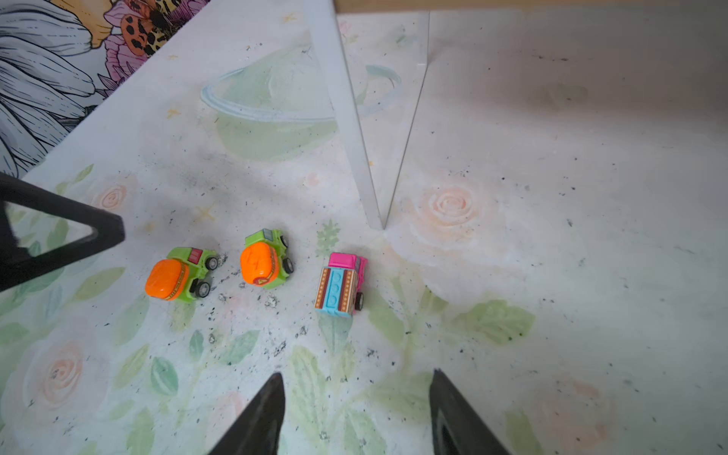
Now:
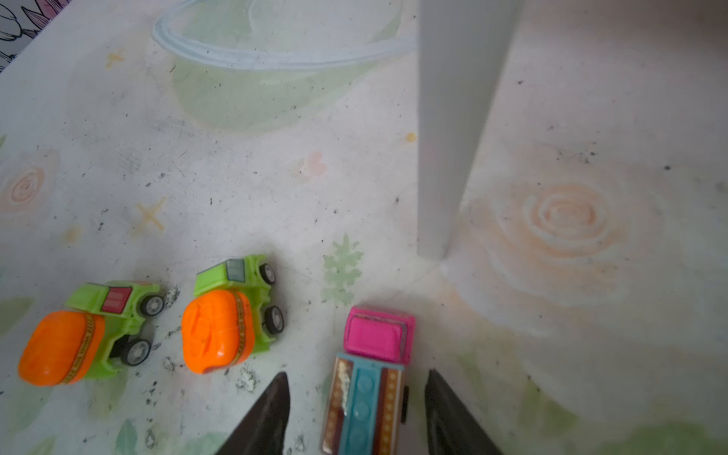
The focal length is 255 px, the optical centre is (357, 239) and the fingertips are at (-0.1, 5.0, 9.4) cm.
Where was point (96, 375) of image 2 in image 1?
[179, 302]
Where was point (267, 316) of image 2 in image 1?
[284, 263]
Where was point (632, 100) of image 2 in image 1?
[489, 142]
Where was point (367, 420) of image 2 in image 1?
[336, 292]
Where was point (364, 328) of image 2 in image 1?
[337, 256]
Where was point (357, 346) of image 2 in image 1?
[333, 263]
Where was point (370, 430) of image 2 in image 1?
[338, 296]
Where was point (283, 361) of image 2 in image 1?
[292, 290]
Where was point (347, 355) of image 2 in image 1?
[328, 266]
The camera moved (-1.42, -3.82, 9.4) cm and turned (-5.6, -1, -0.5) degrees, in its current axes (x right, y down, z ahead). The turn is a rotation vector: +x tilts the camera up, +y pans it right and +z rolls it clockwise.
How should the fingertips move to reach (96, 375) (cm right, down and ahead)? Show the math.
In image 1: (179, 302)
Lens distortion: small
Corrected for the turn = (179, 302) rotated by (5.6, 1, 0.5) degrees = (188, 274)
Disparity in y = 274 - 375 = -101 px
Pixels from centre = 274 - 239 = 35 px
Depth = (focal length * move down - pixels from centre * move ahead) / disparity = (255 * (-3.82) - 35 * 9.4) / (-101) = (-974.1 - 329) / (-101) = -1303.1 / (-101) = 12.9 cm
Right of the camera ≈ -13.2 cm
Down from the camera ≈ 6.4 cm
From the fingertips = (right, down, depth) - fingertips = (-13.2, 6.4, 12.9) - (-0.1, 5.0, 9.4) = (-13.1, 1.4, 3.5) cm
Would the fingertips close on that exact spot? no
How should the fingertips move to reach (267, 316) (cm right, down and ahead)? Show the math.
In image 1: (284, 263)
Lens distortion: small
Corrected for the turn = (284, 263) rotated by (5.6, 1, 0.5) degrees = (289, 237)
Disparity in y = 237 - 316 = -79 px
Pixels from centre = 237 - 239 = -2 px
Depth = (focal length * move down - pixels from centre * move ahead) / disparity = (255 * (-3.82) - (-2) * 9.4) / (-79) = (-974.1 - (-18.8)) / (-79) = -955.3 / (-79) = 12.1 cm
Right of the camera ≈ -4.3 cm
Down from the camera ≈ 3.4 cm
From the fingertips = (right, down, depth) - fingertips = (-4.3, 3.4, 12.1) - (-0.1, 5.0, 9.4) = (-4.2, -1.6, 2.7) cm
Would the fingertips close on that exact spot? no
